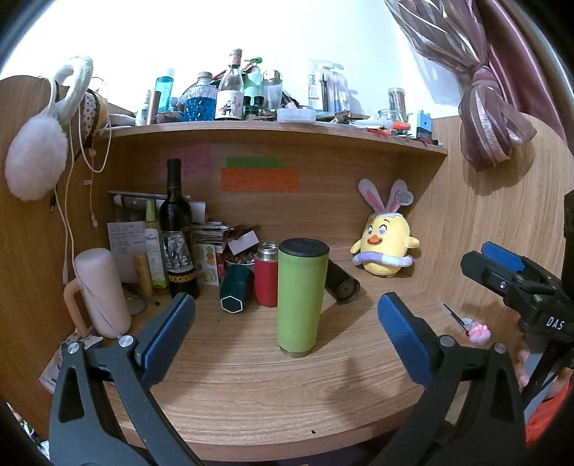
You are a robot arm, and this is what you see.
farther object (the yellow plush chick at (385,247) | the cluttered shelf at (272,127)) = yellow plush chick
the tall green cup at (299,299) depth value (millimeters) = 275
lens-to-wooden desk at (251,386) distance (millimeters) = 245
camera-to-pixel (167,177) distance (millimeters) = 369
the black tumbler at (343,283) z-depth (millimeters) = 442
